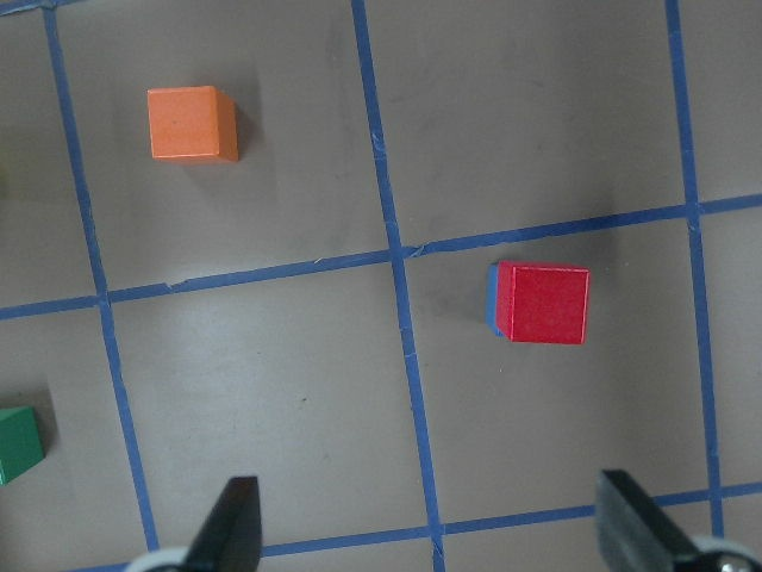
- Would a gripper entering from the left border of the photo reach the green block near (19, 437) sooner than one entering from the right border?
[a] yes [b] no
- a
- Measured horizontally, which is nearer the left border of the photo: the green block near (19, 437) or the red block near (541, 304)?
[a] the green block [b] the red block
- a
